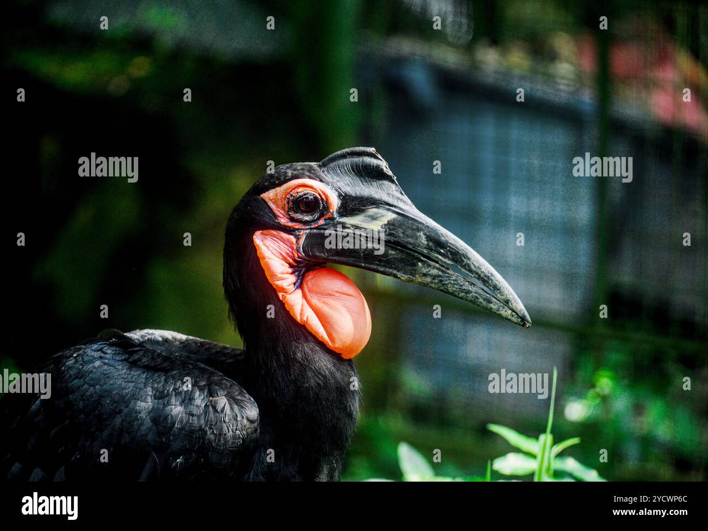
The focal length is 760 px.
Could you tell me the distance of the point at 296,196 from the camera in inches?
94.4

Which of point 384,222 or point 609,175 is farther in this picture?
point 609,175

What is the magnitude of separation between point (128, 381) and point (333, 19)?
2.57m

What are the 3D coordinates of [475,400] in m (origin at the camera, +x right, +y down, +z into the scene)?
(0.76, 0.85, 4.78)

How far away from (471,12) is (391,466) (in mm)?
2658

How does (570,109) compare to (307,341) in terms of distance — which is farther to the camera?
(570,109)

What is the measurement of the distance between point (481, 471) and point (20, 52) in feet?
11.6

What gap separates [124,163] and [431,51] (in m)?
1.98

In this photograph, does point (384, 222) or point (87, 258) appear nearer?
point (384, 222)

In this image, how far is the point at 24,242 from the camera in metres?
4.33

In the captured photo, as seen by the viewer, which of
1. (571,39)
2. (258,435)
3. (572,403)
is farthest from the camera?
(571,39)

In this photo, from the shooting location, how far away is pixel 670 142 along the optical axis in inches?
181

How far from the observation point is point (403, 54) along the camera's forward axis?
4738 millimetres

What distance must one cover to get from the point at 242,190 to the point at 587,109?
2.15 meters

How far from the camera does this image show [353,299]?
2.43 metres

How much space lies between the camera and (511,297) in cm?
239

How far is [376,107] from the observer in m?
4.63

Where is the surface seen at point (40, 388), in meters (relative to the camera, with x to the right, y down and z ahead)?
(-0.98, 0.38, 2.38)

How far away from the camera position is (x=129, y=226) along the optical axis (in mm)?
4438

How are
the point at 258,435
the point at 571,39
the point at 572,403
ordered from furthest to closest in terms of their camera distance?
the point at 571,39 → the point at 572,403 → the point at 258,435

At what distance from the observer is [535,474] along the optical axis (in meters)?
2.65

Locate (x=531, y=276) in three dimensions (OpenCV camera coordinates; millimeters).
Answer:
(1111, 69, 4765)

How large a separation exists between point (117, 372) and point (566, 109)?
3.42m
